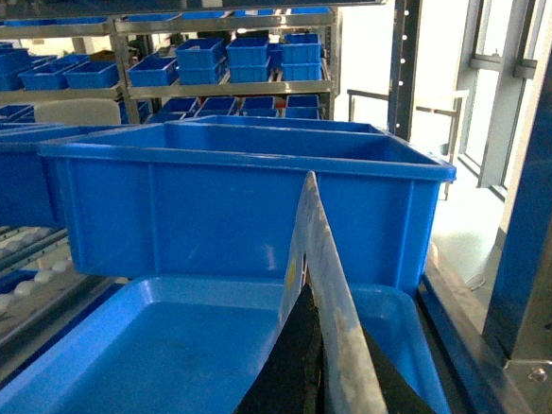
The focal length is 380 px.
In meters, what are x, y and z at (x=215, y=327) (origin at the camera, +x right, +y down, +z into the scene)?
(-0.064, 0.131, 0.412)

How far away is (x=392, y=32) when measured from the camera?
3.396ft

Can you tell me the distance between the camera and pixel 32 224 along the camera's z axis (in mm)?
785

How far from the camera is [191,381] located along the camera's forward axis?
0.34 metres

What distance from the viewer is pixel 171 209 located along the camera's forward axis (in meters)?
0.45

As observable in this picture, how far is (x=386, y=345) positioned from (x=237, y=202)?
221mm

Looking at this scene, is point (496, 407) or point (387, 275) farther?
point (387, 275)

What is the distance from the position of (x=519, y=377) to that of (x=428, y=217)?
174 millimetres

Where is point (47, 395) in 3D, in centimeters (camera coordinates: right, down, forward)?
(-18.5, 15.4, 31.1)

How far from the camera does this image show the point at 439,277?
438 millimetres

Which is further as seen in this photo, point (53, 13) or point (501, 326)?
point (53, 13)

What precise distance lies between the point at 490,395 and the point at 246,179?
0.986ft

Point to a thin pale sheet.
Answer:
(319, 257)

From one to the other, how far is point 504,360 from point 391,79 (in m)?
0.89

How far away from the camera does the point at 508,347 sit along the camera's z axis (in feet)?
1.15

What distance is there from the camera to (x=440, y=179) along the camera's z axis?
0.39 metres

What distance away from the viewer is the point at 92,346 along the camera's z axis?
36.5cm

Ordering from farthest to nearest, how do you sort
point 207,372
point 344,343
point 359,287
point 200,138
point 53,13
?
point 53,13, point 200,138, point 359,287, point 207,372, point 344,343
